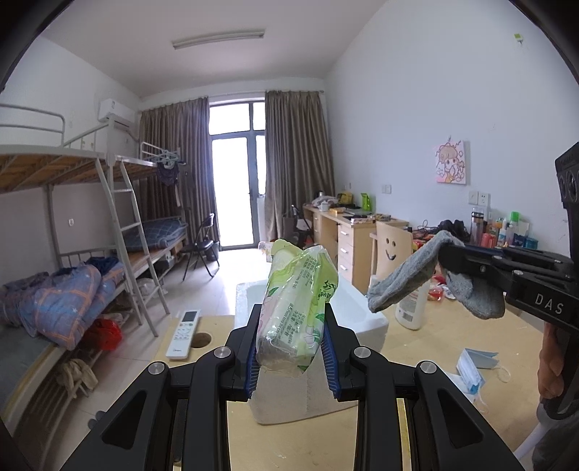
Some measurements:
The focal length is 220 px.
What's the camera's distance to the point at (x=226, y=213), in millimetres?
approximately 3698 millimetres
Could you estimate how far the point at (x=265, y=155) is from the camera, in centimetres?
approximately 338.9 centimetres
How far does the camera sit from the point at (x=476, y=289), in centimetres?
approximately 11.1 centimetres
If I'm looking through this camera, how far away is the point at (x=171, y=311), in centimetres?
approximately 190.3 centimetres
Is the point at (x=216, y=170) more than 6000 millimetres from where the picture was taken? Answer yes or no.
no
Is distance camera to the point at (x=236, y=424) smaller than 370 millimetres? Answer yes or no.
yes
